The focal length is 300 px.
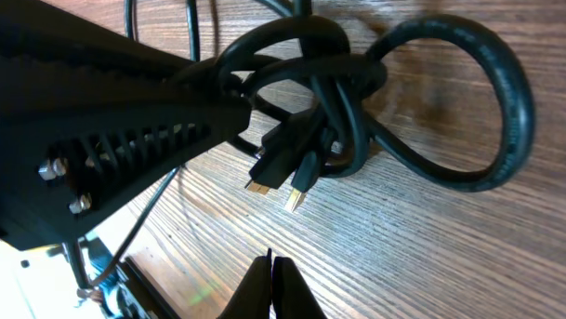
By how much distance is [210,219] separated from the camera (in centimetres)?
23.4

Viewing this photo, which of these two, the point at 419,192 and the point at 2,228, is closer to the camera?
the point at 2,228

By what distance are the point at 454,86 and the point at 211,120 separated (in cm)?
7.9

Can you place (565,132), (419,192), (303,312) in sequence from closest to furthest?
(303,312)
(565,132)
(419,192)

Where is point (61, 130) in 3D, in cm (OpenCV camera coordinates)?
(-5.2, -0.7, 6.9)

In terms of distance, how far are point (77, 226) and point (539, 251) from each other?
0.481ft

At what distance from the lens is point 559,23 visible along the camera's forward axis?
76 millimetres

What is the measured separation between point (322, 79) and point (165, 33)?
0.16 meters

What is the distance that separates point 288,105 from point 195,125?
55mm

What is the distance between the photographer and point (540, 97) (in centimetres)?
8.3

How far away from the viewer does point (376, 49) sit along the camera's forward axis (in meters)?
0.09

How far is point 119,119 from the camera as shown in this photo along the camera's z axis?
3.11 inches

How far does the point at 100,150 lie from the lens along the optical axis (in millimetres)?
92

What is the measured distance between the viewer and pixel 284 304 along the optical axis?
0.06 metres

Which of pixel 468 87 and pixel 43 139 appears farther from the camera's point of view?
pixel 468 87

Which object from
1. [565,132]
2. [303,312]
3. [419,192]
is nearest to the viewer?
[303,312]

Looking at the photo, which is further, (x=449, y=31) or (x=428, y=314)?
(x=428, y=314)

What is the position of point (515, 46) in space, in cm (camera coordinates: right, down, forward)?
(6.3, -3.1, 8.3)

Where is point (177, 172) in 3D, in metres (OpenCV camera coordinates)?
(-0.088, 0.011, 0.250)

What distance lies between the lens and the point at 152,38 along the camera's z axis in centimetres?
21.4

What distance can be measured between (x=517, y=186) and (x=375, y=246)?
0.06 m

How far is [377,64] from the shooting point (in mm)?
90

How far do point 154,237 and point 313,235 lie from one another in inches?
9.88
